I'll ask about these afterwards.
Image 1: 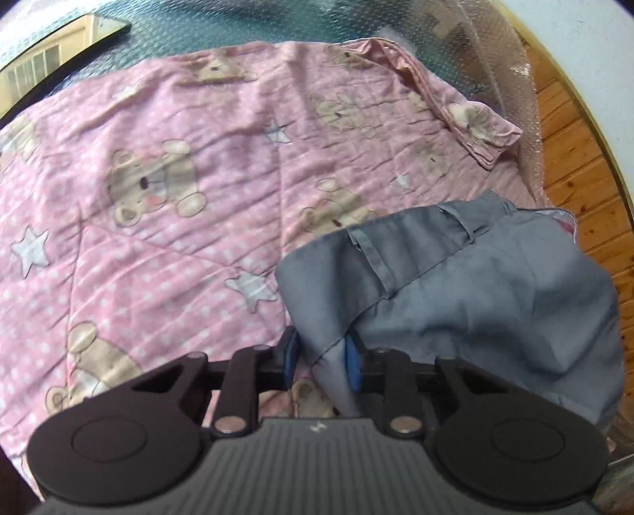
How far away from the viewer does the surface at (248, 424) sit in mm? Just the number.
58
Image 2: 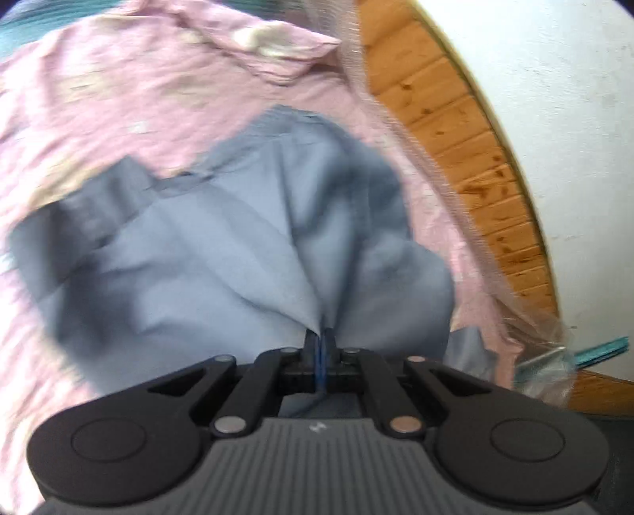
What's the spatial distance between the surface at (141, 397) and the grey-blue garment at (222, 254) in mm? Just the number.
105
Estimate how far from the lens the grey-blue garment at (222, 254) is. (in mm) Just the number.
157
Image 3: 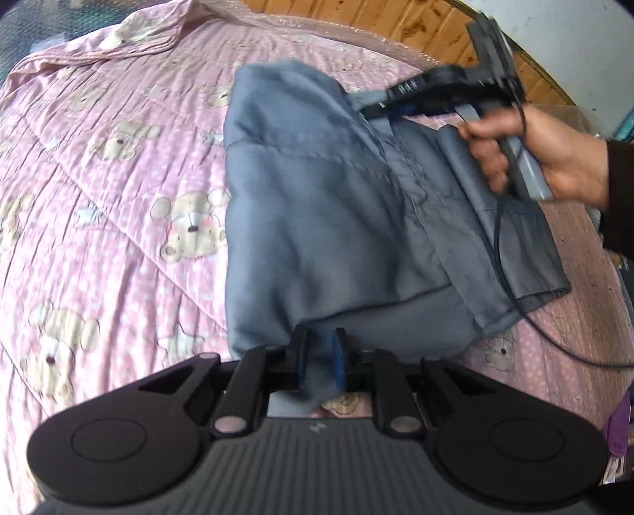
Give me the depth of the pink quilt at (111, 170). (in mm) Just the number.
195
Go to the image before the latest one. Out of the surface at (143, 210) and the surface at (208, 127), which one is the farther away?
surface at (208, 127)
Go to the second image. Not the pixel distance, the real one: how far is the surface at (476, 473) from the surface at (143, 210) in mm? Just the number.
204
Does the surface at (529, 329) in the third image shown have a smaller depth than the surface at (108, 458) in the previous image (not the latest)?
no
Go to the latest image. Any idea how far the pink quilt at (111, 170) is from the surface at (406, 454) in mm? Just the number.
271
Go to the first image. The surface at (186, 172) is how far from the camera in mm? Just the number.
180
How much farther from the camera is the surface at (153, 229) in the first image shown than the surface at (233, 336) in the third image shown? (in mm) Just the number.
22
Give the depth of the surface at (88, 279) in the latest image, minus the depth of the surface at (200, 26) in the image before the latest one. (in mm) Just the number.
-61
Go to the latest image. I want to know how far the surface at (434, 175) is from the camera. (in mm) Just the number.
261
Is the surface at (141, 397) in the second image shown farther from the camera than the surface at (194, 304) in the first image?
no
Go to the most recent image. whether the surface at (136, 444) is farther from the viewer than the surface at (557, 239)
no
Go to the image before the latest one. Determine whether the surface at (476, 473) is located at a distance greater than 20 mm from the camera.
yes
